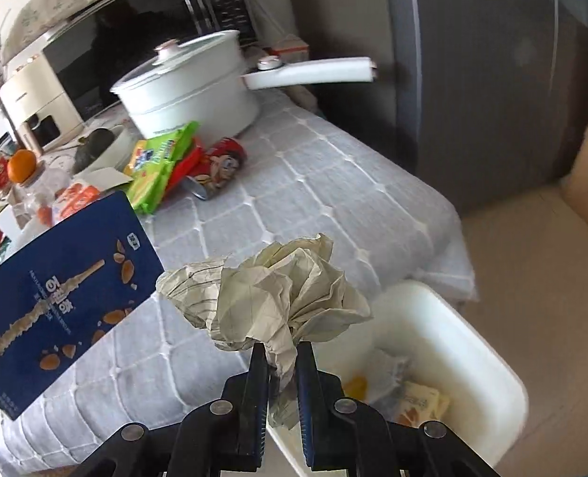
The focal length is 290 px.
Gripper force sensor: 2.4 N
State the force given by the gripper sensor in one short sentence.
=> The gripper force sensor reads 2.4 N.
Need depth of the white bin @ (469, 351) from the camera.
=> ~257 millimeters.
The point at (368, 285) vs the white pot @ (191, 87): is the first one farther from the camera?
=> No.
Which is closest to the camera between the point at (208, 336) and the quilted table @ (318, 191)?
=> The point at (208, 336).
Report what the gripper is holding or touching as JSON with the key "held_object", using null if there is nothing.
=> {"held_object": "crumpled paper"}
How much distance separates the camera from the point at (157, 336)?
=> ~263 millimeters.
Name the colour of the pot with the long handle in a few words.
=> White
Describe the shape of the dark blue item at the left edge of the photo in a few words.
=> Flat and rectangular
